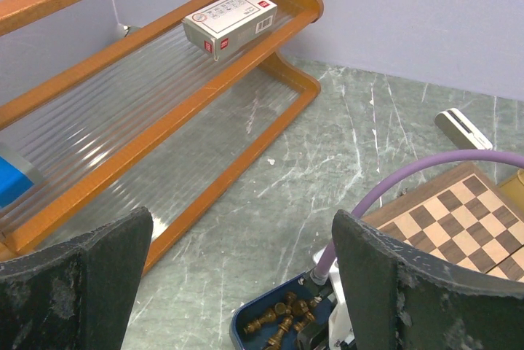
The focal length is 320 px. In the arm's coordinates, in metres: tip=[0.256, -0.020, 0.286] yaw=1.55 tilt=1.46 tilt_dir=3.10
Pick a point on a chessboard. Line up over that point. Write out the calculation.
Chessboard: at (455, 218)
Going straight down, the gripper lands at: (220, 313)
Error right in the picture: about 0.337 m
Error up in the picture: about 0.134 m
Picture right, in the arm's axes = (cos(yaw), sin(yaw)) = (cos(1.55), sin(1.55)) = (0.021, 1.000)
Picture up, in the arm's axes = (-sin(yaw), cos(yaw)) = (-1.000, 0.021)
Move = error right * picture right + error up * picture up = 0.337 * (0.021, 1.000) + 0.134 * (-1.000, 0.021) = (-0.127, 0.340) m
Target = tip + move = (0.256, -0.020) + (-0.127, 0.340) = (0.129, 0.320) m
Distance to move = sqrt((-0.127)^2 + 0.340^2) = 0.363 m
Lined up to begin with (within 0.02 m)? 0.363 >= 0.02, so no
